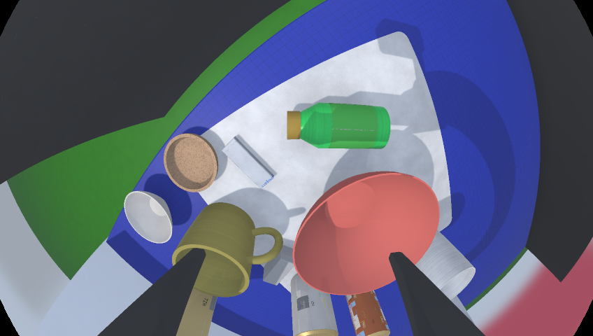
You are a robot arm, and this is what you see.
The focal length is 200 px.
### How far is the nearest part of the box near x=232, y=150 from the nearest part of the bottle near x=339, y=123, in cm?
4.8 cm

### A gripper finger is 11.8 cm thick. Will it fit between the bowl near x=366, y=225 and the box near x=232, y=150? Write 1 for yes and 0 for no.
0

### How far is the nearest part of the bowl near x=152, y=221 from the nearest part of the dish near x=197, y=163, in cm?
3.3 cm

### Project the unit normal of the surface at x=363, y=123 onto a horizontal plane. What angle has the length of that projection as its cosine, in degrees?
74 deg

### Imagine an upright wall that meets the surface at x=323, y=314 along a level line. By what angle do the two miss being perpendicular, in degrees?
90 deg

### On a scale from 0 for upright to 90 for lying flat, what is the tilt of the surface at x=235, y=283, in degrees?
0 deg

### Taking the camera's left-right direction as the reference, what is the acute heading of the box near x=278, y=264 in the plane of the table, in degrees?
60 deg

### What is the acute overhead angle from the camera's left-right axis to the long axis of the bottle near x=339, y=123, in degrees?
1 deg

